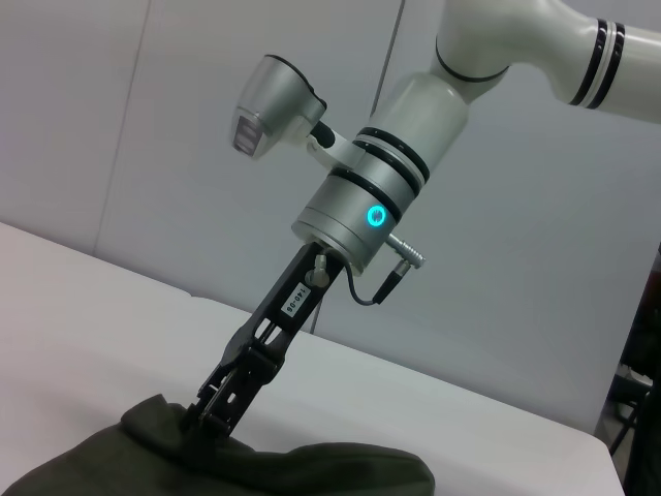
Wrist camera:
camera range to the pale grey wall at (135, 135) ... 91.7 cm
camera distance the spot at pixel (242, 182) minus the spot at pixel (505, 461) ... 26.9 cm
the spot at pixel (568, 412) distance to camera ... 78.9 cm
